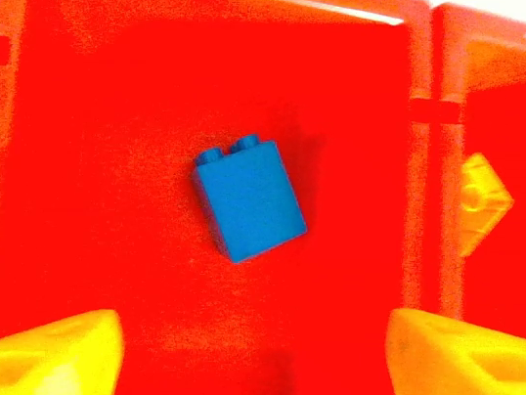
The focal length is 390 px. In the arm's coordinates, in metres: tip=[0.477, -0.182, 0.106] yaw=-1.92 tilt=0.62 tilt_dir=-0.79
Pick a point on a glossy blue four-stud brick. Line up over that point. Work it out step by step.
Glossy blue four-stud brick: pixel (242, 185)
Where the gripper would land: (199, 284)
Error right in the picture ≈ 0.011 m
Error up in the picture ≈ 0.040 m
Picture right, in the arm's axes = (cos(yaw), sin(yaw)) = (cos(-1.92), sin(-1.92)) = (-0.342, -0.940)
Picture up, in the arm's axes = (-sin(yaw), cos(yaw)) = (0.940, -0.342)
Move = error right × picture right + error up × picture up = 0.011 × (-0.342, -0.940) + 0.040 × (0.940, -0.342) = (0.034, -0.024) m
Goal = tip + move = (0.477, -0.182) + (0.034, -0.024) = (0.511, -0.206) m
Distance to move = √(0.034² + (-0.024)²) = 0.042 m
Lined up to begin with (within 0.02 m)? 0.042 ≥ 0.02, so no
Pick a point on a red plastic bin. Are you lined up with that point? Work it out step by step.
Red plastic bin: pixel (123, 63)
Where the gripper would land: (199, 284)
Error right in the picture ≈ -0.033 m
Error up in the picture ≈ 0.089 m
Picture right, in the arm's axes = (cos(yaw), sin(yaw)) = (cos(-1.92), sin(-1.92)) = (-0.342, -0.940)
Picture up, in the arm's axes = (-sin(yaw), cos(yaw)) = (0.940, -0.342)
Move = error right × picture right + error up × picture up = -0.033 × (-0.342, -0.940) + 0.089 × (0.940, -0.342) = (0.095, 0.001) m
Goal = tip + move = (0.477, -0.182) + (0.095, 0.001) = (0.572, -0.181) m
Distance to move = √(0.095² + 0.001²) = 0.095 m
Lined up (within 0.02 m)? 0.095 ≥ 0.02, so no
